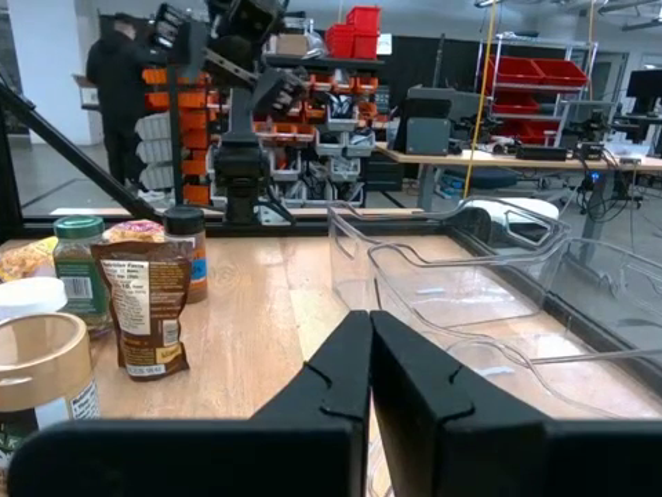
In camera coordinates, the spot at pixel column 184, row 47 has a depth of 48.7 cm.
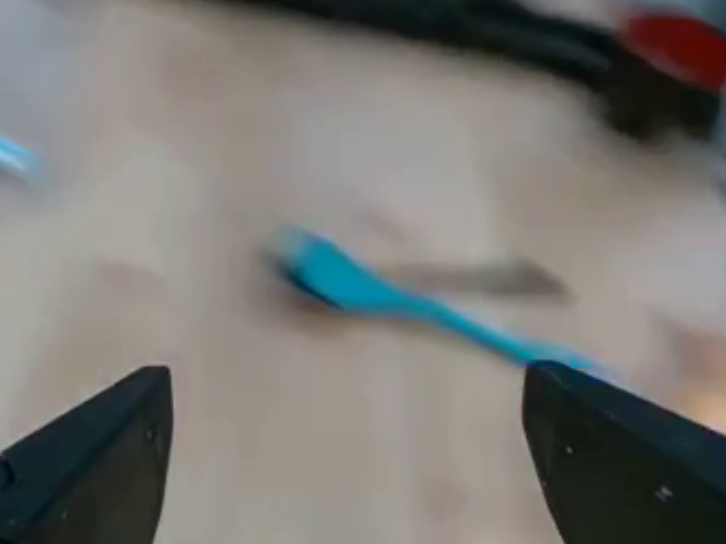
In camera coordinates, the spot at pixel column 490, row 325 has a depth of 38.7 cm.
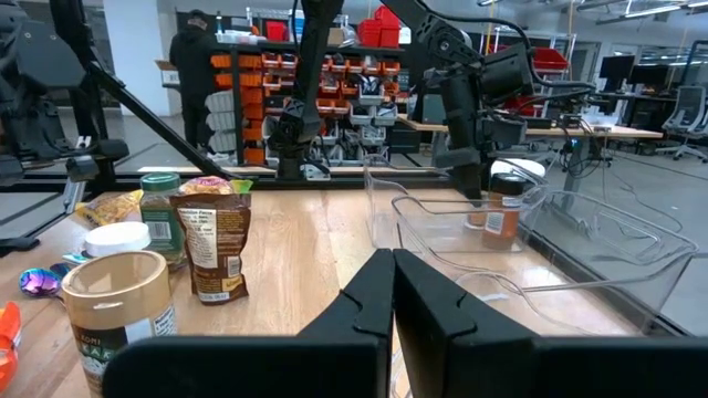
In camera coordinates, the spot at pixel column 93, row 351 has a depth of 22.1 cm.
